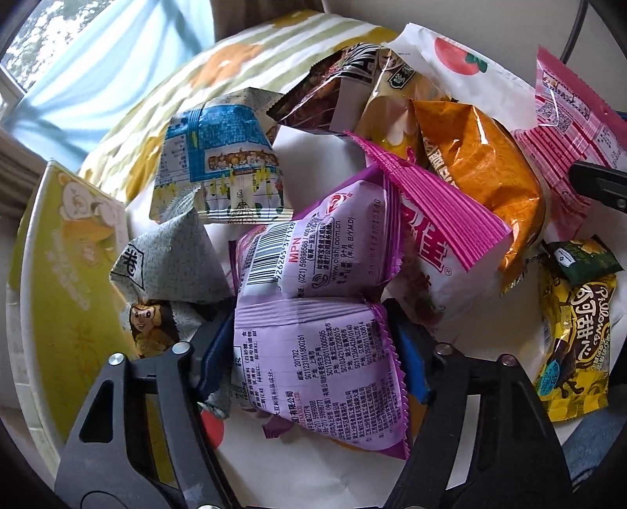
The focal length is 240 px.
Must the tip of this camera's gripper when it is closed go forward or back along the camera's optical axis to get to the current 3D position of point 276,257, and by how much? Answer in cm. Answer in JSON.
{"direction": "back", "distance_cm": 4.0}

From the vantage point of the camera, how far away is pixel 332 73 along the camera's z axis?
13.4 cm

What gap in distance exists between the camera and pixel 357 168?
0.574 ft

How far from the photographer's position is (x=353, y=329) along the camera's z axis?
78mm

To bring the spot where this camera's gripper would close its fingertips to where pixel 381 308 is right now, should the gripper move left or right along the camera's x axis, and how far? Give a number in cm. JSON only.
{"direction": "right", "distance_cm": 2.6}

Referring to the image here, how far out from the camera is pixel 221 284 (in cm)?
11.3

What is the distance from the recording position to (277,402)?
0.069m

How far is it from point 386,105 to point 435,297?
4.36 inches

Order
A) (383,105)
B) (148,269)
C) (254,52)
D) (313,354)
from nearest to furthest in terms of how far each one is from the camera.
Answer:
(313,354)
(148,269)
(383,105)
(254,52)

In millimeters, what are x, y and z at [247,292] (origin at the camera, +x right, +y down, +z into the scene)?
(-26, 21, 91)

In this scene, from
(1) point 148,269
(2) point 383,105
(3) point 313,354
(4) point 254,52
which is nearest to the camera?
(3) point 313,354

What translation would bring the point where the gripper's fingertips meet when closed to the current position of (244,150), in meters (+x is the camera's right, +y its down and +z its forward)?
(-0.042, -0.089, 0.006)

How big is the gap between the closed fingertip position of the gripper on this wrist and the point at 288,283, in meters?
0.050

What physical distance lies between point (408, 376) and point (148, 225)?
25.4cm

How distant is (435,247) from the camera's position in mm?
82

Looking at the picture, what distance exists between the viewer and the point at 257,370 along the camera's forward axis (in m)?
0.076

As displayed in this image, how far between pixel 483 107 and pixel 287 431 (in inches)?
12.74

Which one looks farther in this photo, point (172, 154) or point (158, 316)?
point (172, 154)

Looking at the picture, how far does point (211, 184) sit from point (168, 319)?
88 millimetres

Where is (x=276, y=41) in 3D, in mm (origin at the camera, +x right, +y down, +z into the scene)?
(-129, -701, 629)

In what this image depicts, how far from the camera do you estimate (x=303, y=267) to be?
8.4cm

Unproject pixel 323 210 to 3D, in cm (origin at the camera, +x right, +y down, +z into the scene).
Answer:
(0.4, -1.1, 9.1)

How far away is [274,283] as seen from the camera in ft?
0.285

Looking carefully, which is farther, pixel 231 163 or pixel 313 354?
pixel 231 163

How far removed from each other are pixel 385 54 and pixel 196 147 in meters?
0.141
